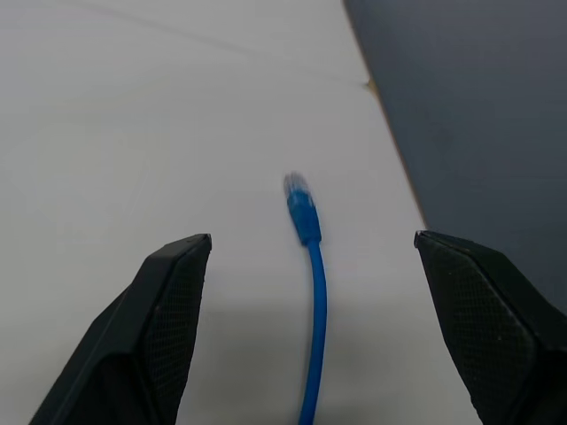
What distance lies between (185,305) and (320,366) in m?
0.077

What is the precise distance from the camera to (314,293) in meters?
0.151

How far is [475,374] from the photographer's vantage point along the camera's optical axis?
0.241 ft

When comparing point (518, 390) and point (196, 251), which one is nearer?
point (518, 390)

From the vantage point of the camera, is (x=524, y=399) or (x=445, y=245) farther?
(x=445, y=245)

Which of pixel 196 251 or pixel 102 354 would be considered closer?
pixel 102 354

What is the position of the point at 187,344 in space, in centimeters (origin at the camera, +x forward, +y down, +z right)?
(7.9, 3.0, -2.1)

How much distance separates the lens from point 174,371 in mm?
72

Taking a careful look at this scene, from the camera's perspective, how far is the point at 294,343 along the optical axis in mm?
138

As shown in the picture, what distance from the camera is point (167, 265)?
73 mm

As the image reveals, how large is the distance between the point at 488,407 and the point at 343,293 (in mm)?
91

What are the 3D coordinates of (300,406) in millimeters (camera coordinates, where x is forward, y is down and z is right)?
(126, 71, 8)

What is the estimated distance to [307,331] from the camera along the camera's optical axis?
0.471ft

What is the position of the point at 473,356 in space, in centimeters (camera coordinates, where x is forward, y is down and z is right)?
(7.4, 3.1, 4.2)

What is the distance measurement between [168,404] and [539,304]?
72 millimetres

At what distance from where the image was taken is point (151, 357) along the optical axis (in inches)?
2.41

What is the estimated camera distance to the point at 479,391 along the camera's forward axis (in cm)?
7.1

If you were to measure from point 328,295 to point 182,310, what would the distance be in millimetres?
92

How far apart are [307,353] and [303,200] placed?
0.236 feet

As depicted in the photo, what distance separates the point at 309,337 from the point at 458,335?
72mm

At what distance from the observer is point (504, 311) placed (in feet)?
0.208
